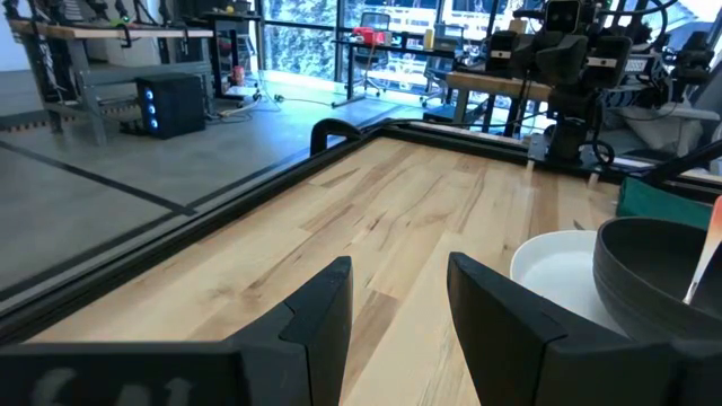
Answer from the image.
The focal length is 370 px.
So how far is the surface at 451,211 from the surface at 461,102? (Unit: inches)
64.4
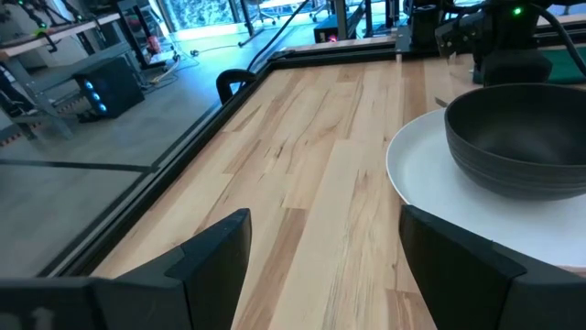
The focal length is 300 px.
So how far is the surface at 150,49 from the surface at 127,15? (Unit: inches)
18.7
